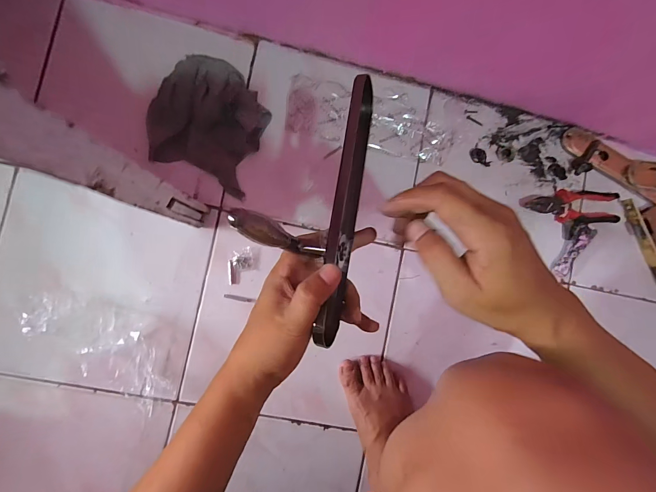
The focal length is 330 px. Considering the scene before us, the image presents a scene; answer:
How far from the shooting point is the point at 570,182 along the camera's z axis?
0.584 m

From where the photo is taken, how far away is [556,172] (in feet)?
1.915

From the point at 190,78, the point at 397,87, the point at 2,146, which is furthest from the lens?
the point at 397,87

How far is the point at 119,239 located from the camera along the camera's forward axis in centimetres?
50.2

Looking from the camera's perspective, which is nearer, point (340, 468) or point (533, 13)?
point (340, 468)

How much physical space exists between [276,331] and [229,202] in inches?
12.47

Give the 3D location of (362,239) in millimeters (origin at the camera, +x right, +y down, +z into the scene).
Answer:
(33, -6, 324)

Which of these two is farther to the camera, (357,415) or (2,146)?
(357,415)

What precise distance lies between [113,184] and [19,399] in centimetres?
43.2

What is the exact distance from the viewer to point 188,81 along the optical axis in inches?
18.94

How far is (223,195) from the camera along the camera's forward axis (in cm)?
52.0

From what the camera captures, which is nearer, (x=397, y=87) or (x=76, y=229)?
(x=76, y=229)

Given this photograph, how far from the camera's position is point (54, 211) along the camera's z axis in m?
0.494

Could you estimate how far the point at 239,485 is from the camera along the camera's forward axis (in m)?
0.512

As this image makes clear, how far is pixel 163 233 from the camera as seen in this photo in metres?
0.513

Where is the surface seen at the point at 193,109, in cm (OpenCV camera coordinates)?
(-19.9, -20.1, 48.9)

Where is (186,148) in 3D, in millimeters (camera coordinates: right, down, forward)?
(-215, -148, 503)

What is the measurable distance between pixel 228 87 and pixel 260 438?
54.9 centimetres

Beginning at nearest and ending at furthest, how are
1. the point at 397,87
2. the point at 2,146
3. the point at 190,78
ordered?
1. the point at 2,146
2. the point at 190,78
3. the point at 397,87

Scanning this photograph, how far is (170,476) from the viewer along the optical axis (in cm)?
24.4

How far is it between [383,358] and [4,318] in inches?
22.48

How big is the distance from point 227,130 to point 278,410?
432 mm

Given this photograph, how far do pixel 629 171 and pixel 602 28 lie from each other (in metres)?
0.246
